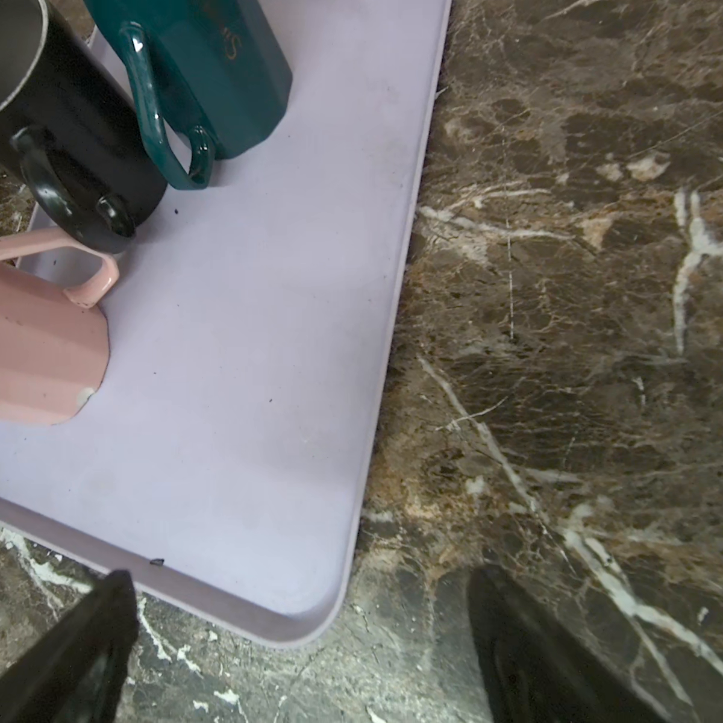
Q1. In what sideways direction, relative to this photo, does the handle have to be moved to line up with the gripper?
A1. right

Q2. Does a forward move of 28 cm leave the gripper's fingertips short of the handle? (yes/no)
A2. No

